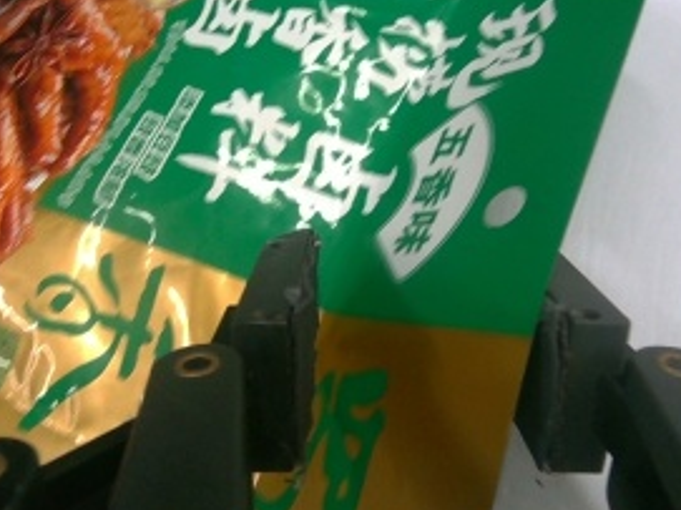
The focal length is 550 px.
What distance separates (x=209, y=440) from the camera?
0.191 feet

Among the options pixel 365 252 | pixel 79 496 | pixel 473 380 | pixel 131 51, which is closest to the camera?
pixel 79 496

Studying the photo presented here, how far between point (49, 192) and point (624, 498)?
13.9 centimetres

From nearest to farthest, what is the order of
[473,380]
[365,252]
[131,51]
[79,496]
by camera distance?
1. [79,496]
2. [473,380]
3. [365,252]
4. [131,51]

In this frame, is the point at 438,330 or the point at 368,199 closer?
the point at 438,330

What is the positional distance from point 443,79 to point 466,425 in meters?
0.08

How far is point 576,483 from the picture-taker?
0.330ft

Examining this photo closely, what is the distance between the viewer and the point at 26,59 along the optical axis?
0.17 meters

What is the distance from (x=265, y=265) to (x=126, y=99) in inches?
3.39

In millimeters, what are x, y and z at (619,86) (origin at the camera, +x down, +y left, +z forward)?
(-42, -70, 133)

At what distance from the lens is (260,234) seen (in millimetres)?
122

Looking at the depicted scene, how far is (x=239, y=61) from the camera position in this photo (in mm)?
140

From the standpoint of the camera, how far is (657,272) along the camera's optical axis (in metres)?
0.11

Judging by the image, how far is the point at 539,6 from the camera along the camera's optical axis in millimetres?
118

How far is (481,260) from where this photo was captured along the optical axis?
101mm

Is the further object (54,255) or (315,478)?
(54,255)

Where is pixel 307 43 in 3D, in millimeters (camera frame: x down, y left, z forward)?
(-54, 8, 138)

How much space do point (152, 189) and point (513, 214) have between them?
0.08 meters

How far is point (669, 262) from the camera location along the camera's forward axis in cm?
11.3

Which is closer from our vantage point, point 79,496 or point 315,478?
point 79,496

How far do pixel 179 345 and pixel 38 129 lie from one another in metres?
0.08

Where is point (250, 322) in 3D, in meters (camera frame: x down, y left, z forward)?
(0.009, 0.012, 0.072)

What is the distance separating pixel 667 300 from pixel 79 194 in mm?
137
